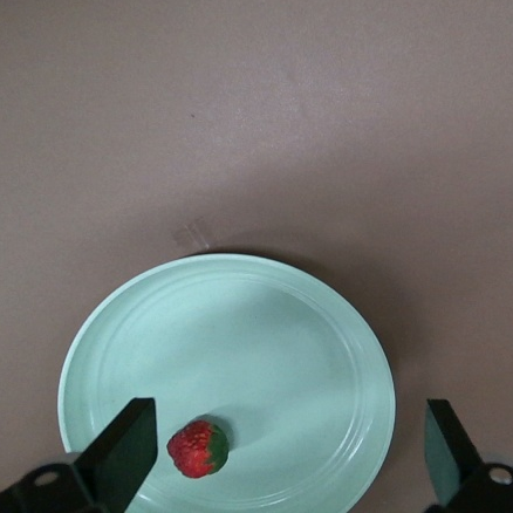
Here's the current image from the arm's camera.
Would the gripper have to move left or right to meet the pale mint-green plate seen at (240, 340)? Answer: Left, I think.
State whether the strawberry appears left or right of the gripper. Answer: The strawberry? left.
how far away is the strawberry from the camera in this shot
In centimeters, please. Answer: 26.8 centimetres from the camera.
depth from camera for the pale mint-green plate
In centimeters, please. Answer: About 28.2 centimetres.
